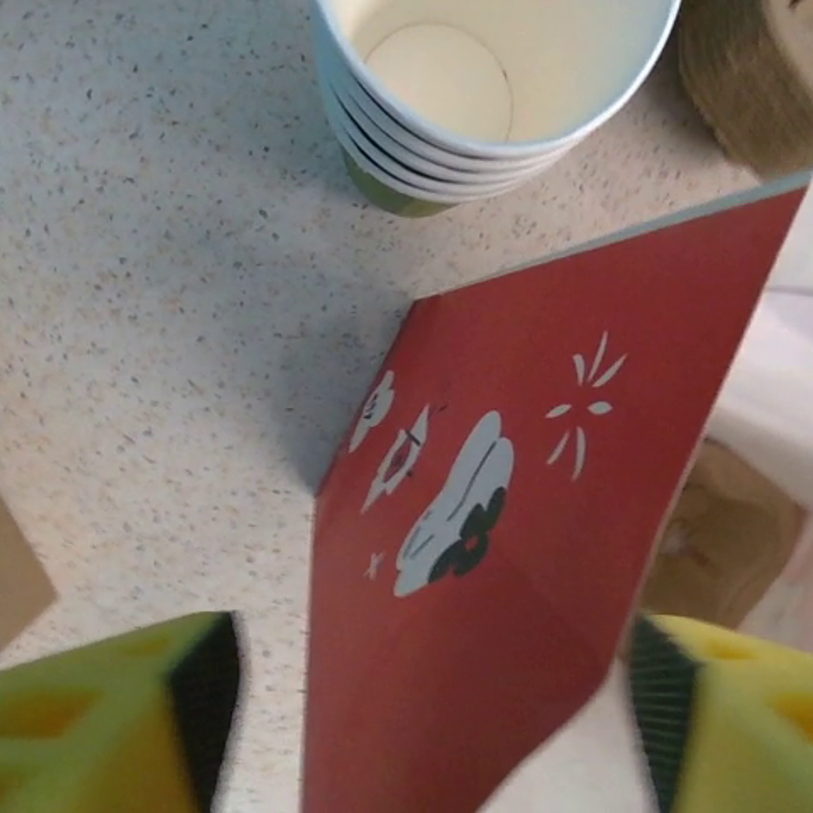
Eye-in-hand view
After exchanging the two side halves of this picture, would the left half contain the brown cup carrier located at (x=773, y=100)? yes
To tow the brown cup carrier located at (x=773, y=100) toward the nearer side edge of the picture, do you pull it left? no
